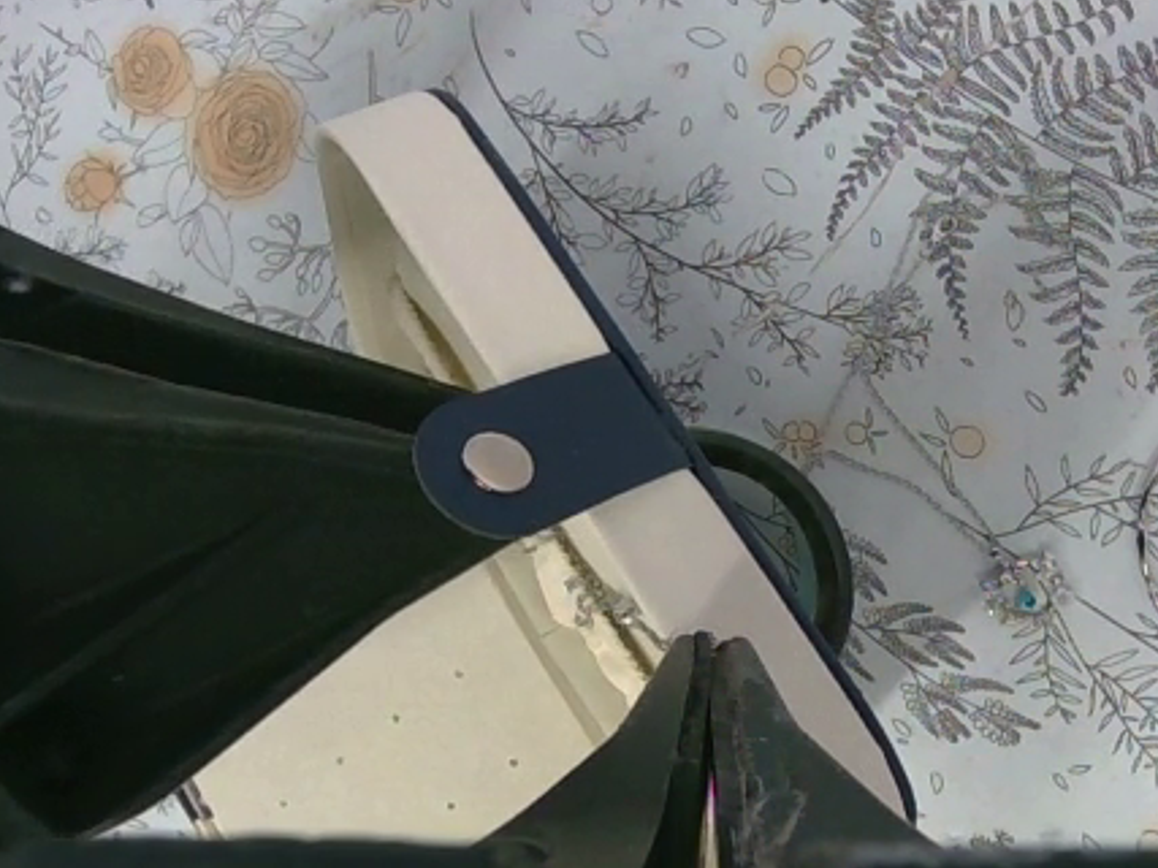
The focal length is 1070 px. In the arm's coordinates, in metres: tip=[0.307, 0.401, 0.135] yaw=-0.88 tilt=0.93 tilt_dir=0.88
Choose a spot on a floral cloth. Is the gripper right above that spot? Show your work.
Floral cloth: pixel (947, 169)
Spot straight below the gripper: (833, 619)
Gap right in the picture ≈ 0.028 m
Gap up in the picture ≈ 0.112 m
Picture right, in the arm's axes = (cos(yaw), sin(yaw)) = (cos(-0.88), sin(-0.88)) = (0.637, -0.771)
Picture up, in the arm's axes = (-sin(yaw), cos(yaw)) = (0.771, 0.637)
Move = gap right × picture right + gap up × picture up = 0.028 × (0.637, -0.771) + 0.112 × (0.771, 0.637) = (0.104, 0.050) m
Target = tip + move = (0.307, 0.401) + (0.104, 0.050) = (0.411, 0.451) m
Distance to move = √(0.104² + 0.050²) = 0.115 m
Lined up (within 0.02 m)? 0.115 ≥ 0.02, so no
